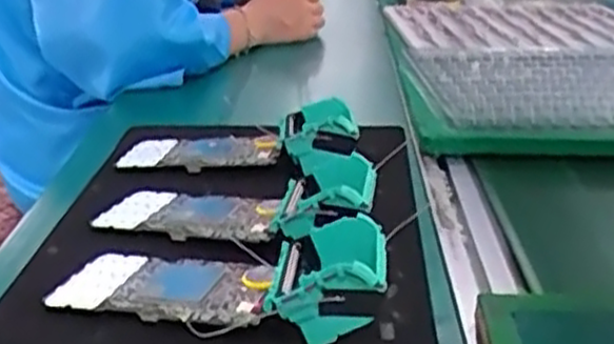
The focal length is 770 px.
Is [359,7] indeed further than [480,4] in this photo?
Yes

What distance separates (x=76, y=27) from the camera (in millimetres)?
888

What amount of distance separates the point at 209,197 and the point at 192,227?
61mm

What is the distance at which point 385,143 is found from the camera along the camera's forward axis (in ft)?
2.50

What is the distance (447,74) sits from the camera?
0.83m

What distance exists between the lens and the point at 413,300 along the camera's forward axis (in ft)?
1.50

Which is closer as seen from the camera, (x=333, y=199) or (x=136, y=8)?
(x=333, y=199)

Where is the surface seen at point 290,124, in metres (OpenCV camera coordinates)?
(-0.014, -0.041, 0.663)

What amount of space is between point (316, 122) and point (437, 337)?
221 millimetres

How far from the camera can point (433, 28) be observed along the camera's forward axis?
3.571ft

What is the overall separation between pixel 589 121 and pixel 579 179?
166 mm

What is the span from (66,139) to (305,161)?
44.9 cm

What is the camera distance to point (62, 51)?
2.985 feet

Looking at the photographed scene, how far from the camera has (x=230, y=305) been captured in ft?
1.41

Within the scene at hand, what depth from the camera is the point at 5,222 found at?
1110 mm

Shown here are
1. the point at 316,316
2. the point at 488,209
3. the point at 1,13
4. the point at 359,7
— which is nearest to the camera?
the point at 316,316

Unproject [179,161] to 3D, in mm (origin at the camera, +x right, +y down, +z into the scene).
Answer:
(-105, -9, 640)

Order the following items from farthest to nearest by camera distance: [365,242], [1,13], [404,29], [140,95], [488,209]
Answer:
[404,29] > [1,13] > [140,95] > [488,209] > [365,242]

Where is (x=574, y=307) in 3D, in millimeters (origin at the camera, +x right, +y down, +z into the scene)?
(145, 74, 417)

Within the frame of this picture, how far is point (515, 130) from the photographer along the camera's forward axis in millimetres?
723

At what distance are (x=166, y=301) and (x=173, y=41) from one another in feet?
1.63

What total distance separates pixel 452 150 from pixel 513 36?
452 millimetres
